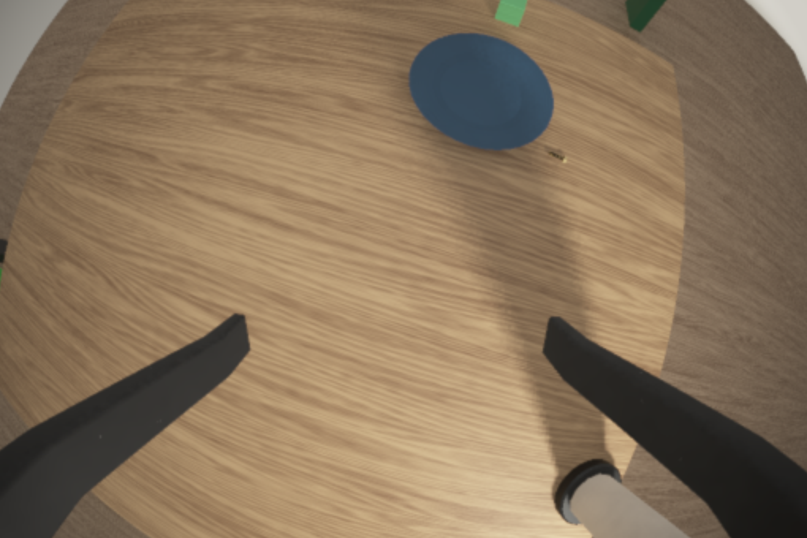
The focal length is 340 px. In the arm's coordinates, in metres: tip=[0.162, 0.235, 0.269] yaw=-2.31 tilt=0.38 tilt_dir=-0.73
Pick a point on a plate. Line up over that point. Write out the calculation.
Plate: pixel (481, 90)
Going straight down, the gripper lands at: (396, 316)
Offset right in the image ~ 0.102 m
Offset up in the image ~ 0.267 m
Image right, in the arm's axes = (cos(yaw), sin(yaw)) = (cos(-2.31), sin(-2.31)) = (-0.674, -0.739)
Image up, in the arm's axes = (-sin(yaw), cos(yaw)) = (0.739, -0.674)
Move = offset right * image right + offset up * image up = 0.102 * (-0.674, -0.739) + 0.267 * (0.739, -0.674) = (0.129, -0.255) m
New position = tip + move = (0.162, 0.235) + (0.129, -0.255) = (0.291, -0.020) m
Length of the move = sqrt(0.129**2 + (-0.255)**2) = 0.286 m
Lined up to begin with (within 0.02 m)? 0.286 >= 0.02, so no
